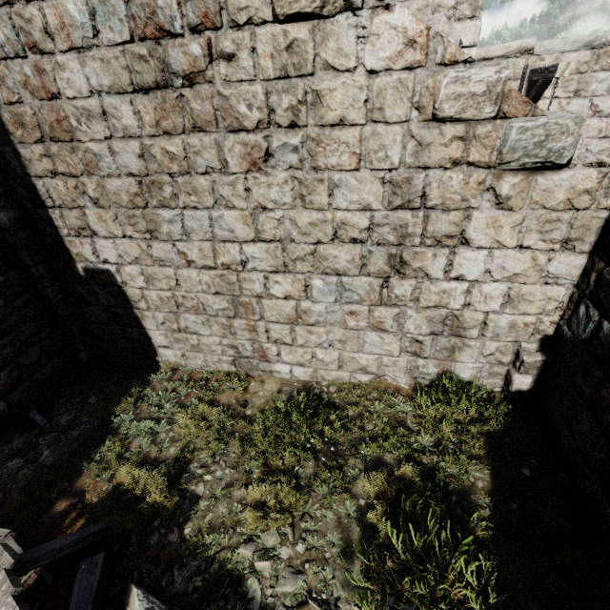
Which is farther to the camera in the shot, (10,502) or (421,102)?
(10,502)

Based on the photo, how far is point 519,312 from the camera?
422cm

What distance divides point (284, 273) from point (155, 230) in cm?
214

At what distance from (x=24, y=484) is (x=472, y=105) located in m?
7.81

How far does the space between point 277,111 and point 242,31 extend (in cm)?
81

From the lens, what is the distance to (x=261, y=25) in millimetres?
3189

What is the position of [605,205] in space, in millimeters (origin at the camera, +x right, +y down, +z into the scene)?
(3331, -1103, 3379)

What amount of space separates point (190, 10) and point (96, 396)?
6383 millimetres

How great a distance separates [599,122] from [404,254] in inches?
269

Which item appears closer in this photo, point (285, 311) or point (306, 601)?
point (306, 601)

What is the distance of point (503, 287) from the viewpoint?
4090mm

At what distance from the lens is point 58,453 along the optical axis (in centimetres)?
506

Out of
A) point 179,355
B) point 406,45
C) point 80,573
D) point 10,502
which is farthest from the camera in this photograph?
point 179,355

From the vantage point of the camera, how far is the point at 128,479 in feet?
14.5

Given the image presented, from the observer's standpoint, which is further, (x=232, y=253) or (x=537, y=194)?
(x=232, y=253)

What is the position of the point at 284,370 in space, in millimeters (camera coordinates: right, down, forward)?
(-389, 1241, 5797)

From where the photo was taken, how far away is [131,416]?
5.50 metres

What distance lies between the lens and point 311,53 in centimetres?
323

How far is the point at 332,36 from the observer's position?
3.12 m

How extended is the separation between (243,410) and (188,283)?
2.40 meters

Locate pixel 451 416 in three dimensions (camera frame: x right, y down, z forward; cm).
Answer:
(220, 168, 458)

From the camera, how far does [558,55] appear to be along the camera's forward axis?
6.56 m

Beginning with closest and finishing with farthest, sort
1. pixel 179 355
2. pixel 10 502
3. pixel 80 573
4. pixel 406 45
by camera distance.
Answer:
pixel 406 45
pixel 80 573
pixel 10 502
pixel 179 355
